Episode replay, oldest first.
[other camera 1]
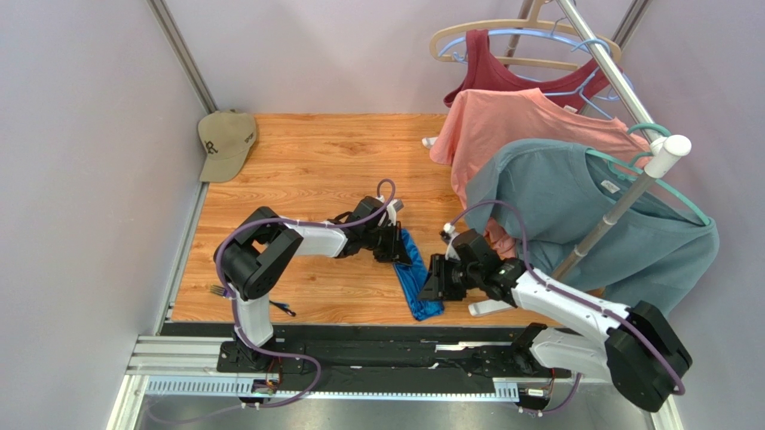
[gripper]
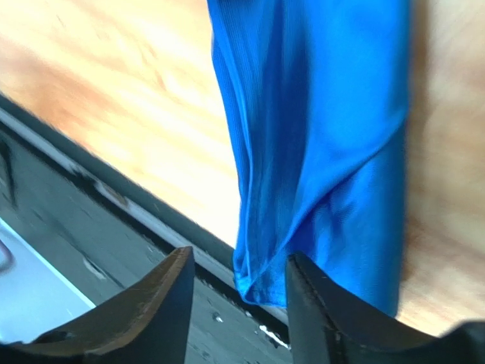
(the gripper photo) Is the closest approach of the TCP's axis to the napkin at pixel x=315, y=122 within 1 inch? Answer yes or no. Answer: No.
